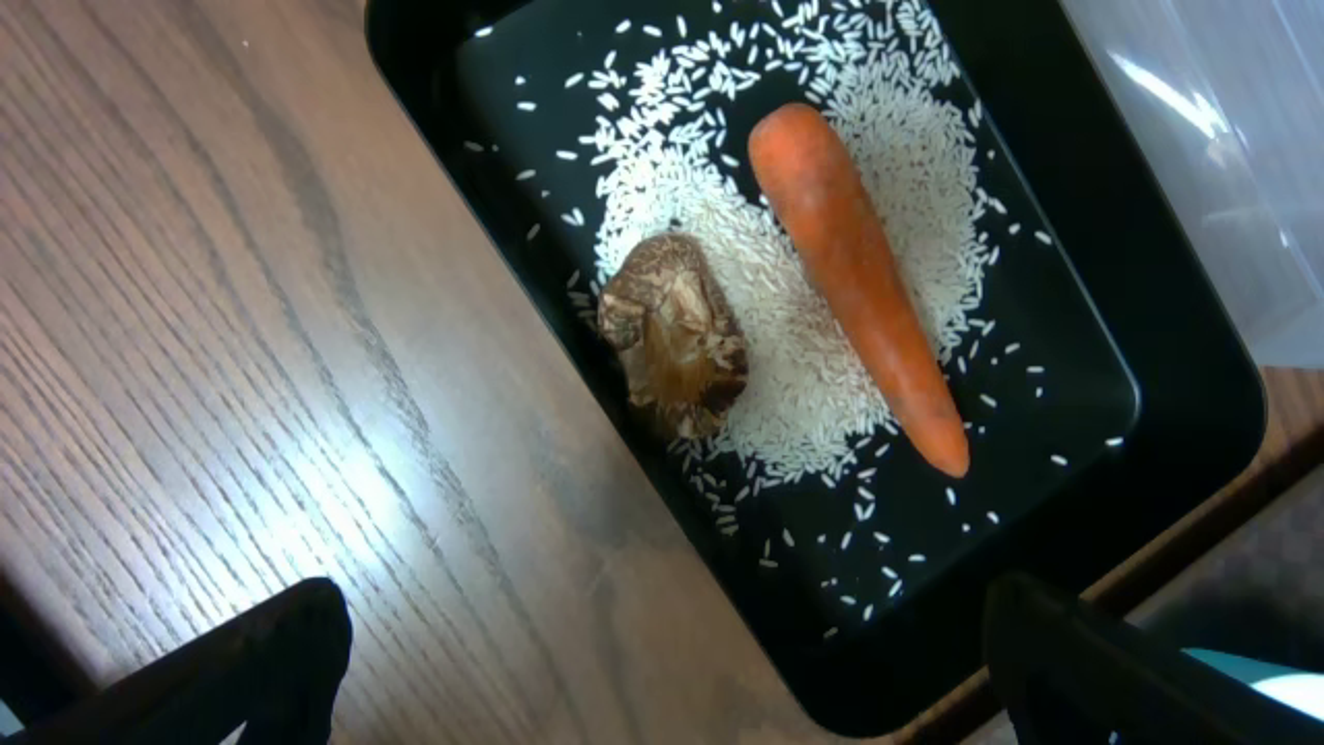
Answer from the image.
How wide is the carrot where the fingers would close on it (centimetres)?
2.4 centimeters.

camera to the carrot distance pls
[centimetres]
20.8 centimeters.

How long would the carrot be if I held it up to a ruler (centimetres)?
13.6 centimeters.

